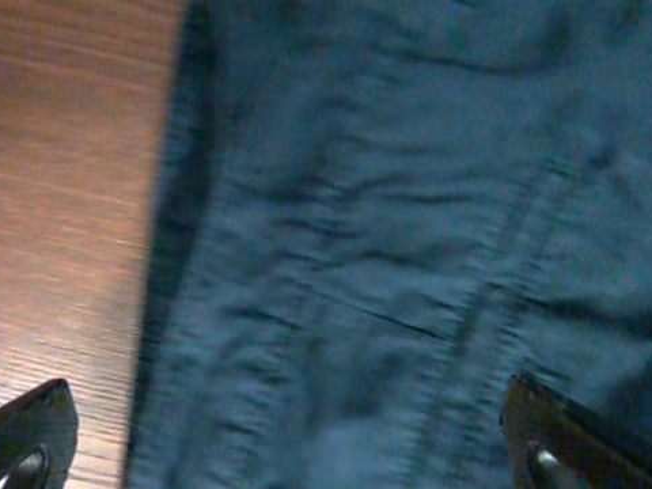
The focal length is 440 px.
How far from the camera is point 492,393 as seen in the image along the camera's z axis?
0.573 ft

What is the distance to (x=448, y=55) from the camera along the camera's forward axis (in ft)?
0.557

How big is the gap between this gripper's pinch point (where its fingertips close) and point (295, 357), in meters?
0.079

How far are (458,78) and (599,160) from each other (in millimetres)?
63

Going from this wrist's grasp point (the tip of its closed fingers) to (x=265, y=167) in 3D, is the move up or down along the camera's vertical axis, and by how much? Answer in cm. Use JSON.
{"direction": "up", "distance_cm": 6.4}

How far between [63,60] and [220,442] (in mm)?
165

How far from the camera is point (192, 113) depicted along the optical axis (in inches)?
6.72

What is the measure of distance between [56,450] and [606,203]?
19.7cm

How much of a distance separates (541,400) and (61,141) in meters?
0.182

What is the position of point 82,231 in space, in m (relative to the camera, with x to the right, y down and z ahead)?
(-0.099, -0.005, 0.171)

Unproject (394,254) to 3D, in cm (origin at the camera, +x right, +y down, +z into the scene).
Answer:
(2.6, 0.4, 17.3)

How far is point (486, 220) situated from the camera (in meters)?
0.175

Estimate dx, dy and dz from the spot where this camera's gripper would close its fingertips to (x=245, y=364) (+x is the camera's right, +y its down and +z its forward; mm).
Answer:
(-24, 14, 78)

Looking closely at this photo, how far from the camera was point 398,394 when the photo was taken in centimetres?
17.4

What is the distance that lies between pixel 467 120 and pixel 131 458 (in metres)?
0.192

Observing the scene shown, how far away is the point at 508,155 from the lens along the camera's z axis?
0.572 feet

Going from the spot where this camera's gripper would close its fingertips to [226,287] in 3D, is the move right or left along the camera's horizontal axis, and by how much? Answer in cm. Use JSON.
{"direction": "left", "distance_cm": 3.1}

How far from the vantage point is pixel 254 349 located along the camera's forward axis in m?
0.173

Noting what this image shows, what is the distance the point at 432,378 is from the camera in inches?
6.87

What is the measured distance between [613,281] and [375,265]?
9.3cm

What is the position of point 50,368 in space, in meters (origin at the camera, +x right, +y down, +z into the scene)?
(-0.115, 0.052, 0.174)

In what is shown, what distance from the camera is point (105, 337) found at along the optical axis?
0.175 m
